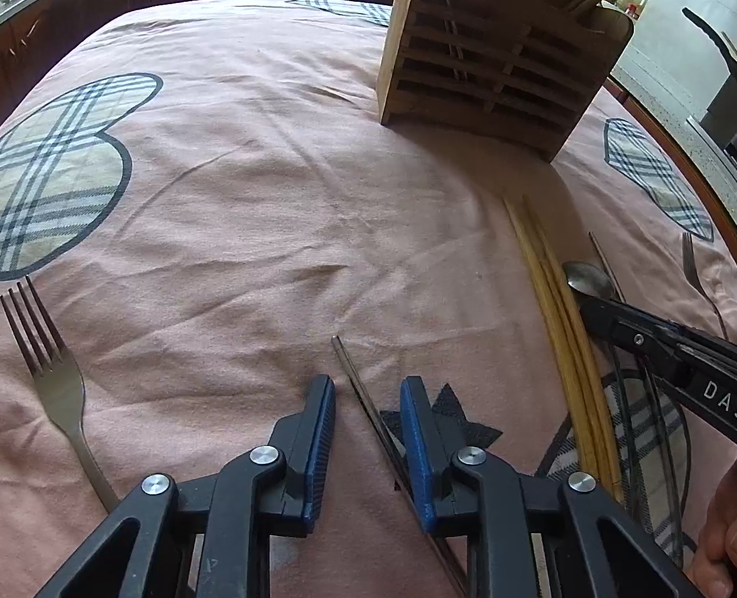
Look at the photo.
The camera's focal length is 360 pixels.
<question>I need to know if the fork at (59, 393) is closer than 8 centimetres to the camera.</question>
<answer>No.</answer>
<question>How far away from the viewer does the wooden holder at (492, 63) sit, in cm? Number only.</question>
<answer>20.5</answer>
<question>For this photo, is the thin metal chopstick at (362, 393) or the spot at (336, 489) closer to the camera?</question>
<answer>spot at (336, 489)</answer>
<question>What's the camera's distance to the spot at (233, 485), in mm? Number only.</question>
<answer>68</answer>
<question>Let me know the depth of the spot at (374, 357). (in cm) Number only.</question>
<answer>15.3</answer>
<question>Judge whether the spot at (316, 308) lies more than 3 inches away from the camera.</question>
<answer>Yes.</answer>
